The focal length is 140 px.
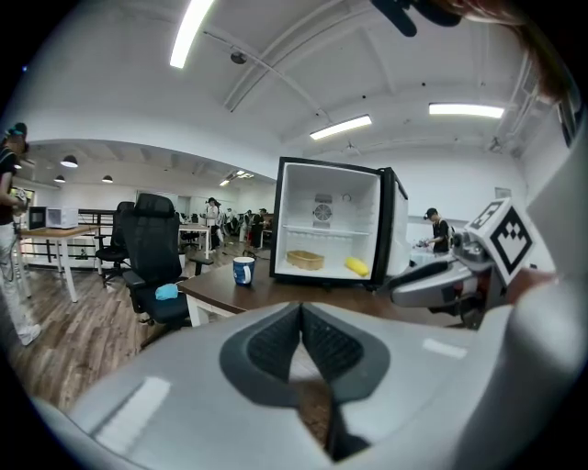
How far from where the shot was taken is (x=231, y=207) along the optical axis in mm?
4857

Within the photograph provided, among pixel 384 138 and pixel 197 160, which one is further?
pixel 384 138

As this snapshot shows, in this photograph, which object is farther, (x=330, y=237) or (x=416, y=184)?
(x=416, y=184)

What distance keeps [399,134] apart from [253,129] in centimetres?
343.6

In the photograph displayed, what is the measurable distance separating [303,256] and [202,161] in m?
3.008

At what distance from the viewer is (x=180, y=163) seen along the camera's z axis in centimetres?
361.6

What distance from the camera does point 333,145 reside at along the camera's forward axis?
3341 millimetres

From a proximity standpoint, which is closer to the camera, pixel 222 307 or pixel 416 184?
pixel 222 307

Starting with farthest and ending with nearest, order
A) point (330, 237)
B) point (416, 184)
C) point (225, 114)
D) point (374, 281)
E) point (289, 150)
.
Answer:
point (289, 150), point (416, 184), point (225, 114), point (330, 237), point (374, 281)

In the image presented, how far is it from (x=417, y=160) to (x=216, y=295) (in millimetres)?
4283

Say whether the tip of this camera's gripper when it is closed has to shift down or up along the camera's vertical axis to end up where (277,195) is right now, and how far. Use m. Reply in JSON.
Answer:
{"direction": "up", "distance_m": 0.197}

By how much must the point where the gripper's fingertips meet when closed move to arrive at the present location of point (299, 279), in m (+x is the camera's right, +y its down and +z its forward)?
(0.004, 0.121, 0.403)

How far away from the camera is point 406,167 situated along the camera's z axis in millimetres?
2656

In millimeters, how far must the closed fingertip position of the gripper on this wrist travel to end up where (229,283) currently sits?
462

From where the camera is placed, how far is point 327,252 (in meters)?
0.713

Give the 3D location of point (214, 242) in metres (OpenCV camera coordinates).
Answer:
(-2.308, 0.251, 3.600)

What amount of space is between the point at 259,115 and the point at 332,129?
168.5 centimetres

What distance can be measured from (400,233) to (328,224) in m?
0.355

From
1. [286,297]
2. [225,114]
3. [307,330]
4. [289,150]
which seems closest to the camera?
[307,330]

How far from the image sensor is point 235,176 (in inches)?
180.99

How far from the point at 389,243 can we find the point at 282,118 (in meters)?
3.503

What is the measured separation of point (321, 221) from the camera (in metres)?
0.708

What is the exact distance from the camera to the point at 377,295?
1.501ft

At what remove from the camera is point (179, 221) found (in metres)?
1.037

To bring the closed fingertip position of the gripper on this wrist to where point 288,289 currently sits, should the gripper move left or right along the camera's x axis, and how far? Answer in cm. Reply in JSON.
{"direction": "left", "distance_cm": 3.7}

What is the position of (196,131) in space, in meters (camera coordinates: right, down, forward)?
(-1.860, -1.913, 1.900)

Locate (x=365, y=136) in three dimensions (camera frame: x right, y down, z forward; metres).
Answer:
(1.670, -2.366, 2.737)
